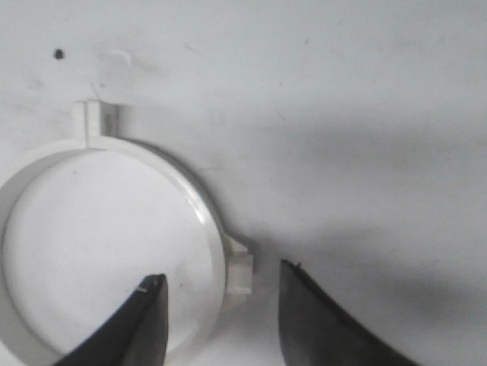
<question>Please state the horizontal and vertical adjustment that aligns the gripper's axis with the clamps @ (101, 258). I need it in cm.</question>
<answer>Move 6.1 cm left and 3.0 cm down.</answer>
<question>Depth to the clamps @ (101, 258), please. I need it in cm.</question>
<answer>It's about 20.1 cm away.</answer>
